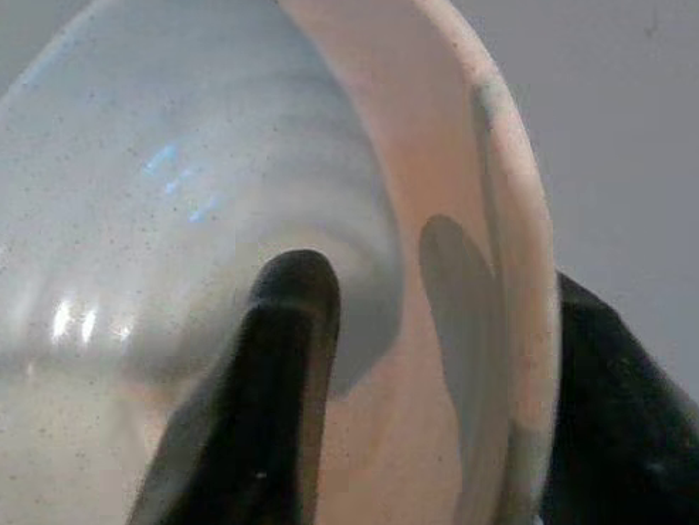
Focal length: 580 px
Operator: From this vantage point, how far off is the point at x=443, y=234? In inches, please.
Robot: 4.1 inches
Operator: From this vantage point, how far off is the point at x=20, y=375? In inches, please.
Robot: 6.5 inches
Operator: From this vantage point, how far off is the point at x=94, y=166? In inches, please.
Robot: 6.2 inches
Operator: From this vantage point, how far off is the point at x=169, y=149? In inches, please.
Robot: 6.0 inches
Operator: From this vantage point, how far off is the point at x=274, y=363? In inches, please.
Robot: 2.7 inches
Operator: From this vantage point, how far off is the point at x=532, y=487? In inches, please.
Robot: 2.5 inches
